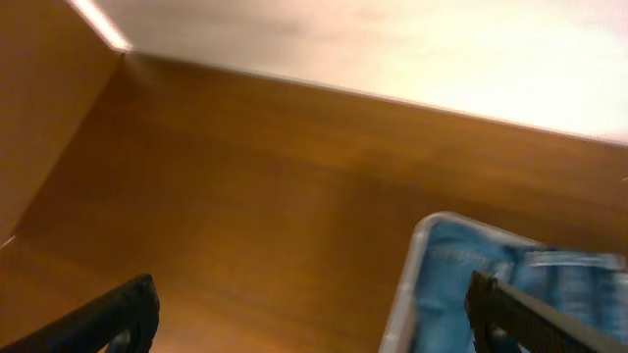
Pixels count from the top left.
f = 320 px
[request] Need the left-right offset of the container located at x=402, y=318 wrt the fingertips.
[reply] 8.8 cm to the right
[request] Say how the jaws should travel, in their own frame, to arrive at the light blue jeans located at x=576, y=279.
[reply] 23.6 cm to the right; 13.5 cm down; 14.4 cm forward
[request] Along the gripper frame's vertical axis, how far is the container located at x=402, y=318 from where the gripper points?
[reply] 19.3 cm down
